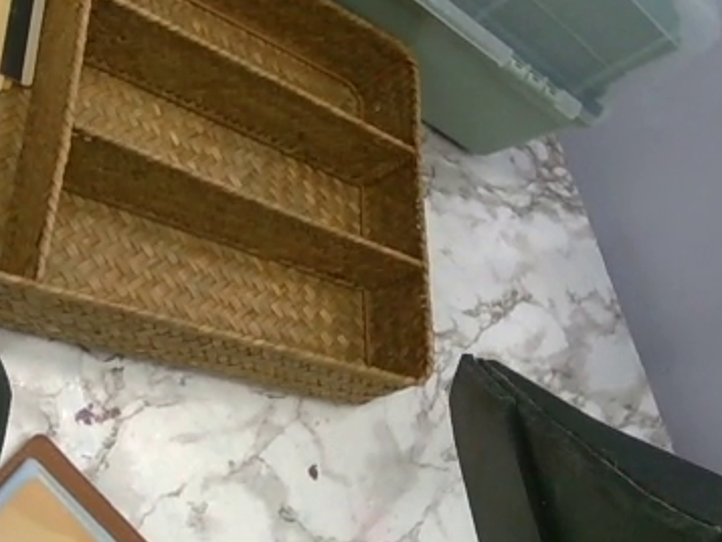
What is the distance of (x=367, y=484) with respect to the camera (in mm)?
507

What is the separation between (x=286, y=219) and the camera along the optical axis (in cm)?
44.8

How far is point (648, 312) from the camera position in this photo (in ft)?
2.734

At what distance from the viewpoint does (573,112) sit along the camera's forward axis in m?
0.614

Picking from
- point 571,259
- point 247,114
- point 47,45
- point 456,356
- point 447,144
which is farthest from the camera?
point 571,259

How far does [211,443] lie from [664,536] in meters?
0.378

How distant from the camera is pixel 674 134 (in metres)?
0.794

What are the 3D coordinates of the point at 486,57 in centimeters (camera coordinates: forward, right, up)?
(56.3, 8.5, 14.8)

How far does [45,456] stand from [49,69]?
0.640 feet

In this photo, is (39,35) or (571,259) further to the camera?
(571,259)

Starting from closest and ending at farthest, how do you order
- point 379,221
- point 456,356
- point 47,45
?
point 47,45
point 379,221
point 456,356

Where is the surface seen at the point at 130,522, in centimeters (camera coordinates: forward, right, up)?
(38.6, -11.6, -12.7)

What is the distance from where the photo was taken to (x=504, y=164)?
0.751 metres

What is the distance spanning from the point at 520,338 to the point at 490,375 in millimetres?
554

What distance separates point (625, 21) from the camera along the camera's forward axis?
0.560 metres

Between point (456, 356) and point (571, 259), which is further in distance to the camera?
point (571, 259)

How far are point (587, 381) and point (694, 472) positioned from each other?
0.662 m

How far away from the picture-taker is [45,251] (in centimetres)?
32.8

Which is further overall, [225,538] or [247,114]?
[247,114]

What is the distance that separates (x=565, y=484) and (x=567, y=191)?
743 mm

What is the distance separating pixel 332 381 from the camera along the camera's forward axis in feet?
1.501

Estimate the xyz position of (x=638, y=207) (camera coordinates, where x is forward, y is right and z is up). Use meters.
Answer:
(0.825, 0.272, 0.063)

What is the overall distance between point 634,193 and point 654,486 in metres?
0.781
